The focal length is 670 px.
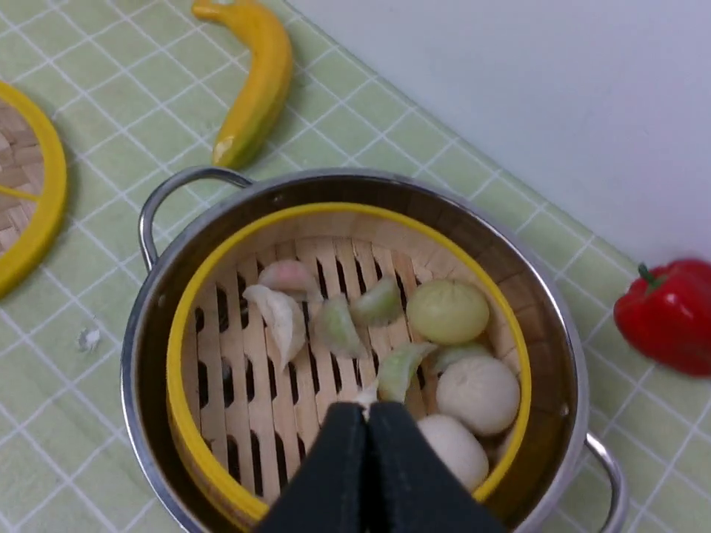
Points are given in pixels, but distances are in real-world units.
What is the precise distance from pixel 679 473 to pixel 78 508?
0.384m

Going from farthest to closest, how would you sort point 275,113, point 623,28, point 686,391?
point 275,113
point 686,391
point 623,28

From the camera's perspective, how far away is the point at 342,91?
608mm

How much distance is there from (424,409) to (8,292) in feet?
0.954

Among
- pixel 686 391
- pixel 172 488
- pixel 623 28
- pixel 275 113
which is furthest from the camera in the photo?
pixel 275 113

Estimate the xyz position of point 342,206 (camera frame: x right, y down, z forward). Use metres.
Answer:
(-0.009, -0.040, 0.440)

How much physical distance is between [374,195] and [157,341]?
0.172 meters

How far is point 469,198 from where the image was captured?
55.2 cm

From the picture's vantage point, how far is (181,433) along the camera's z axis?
0.348 meters

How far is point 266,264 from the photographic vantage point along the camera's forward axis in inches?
17.37

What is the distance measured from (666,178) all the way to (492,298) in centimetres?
14.8

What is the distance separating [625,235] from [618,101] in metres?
0.121

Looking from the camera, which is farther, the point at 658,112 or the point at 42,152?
the point at 42,152

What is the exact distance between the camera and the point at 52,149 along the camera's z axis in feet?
1.658

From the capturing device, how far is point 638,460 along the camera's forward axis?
455 millimetres

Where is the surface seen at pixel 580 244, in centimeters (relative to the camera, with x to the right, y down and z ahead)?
(17.8, -1.7, 53.8)

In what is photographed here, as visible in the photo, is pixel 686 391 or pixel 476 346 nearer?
pixel 476 346

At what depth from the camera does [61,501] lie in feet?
1.291

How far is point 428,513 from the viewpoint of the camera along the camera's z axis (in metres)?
0.080

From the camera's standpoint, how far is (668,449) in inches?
18.13

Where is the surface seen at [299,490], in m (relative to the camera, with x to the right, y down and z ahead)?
(-0.007, 0.029, 0.085)

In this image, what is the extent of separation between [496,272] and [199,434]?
219 millimetres

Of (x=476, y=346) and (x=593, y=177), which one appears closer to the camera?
(x=476, y=346)
